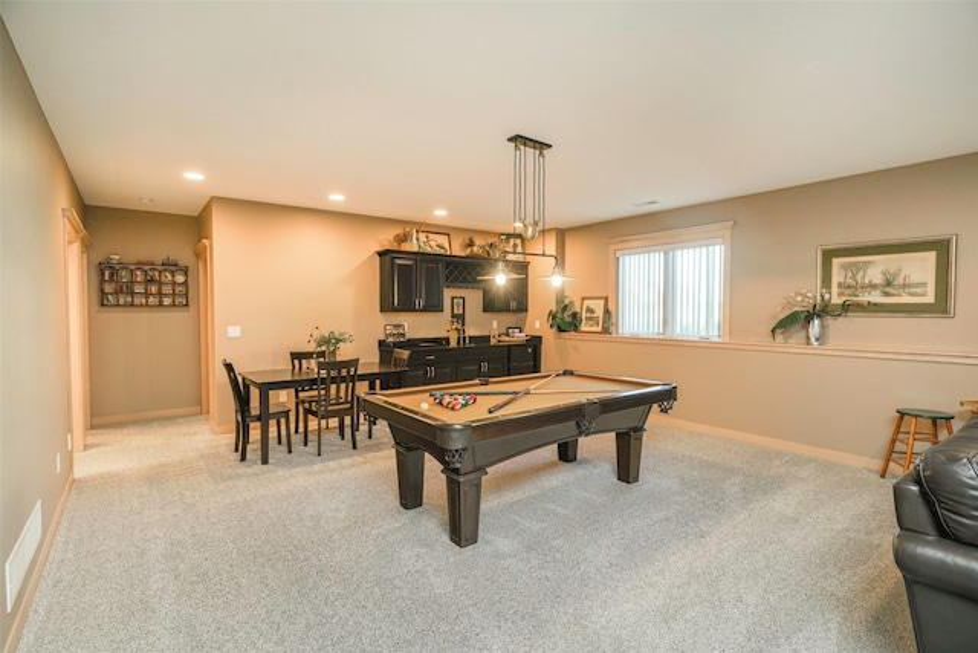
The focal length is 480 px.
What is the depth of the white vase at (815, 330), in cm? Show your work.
Edges: (814, 315), (814, 346)
Real span ≈ 30.7 cm
Apparent span = 346 − 315 = 31 px
Depth = focal length × real span ÷ apparent span = 480 × 30.7 ÷ 31 = 475.4 cm
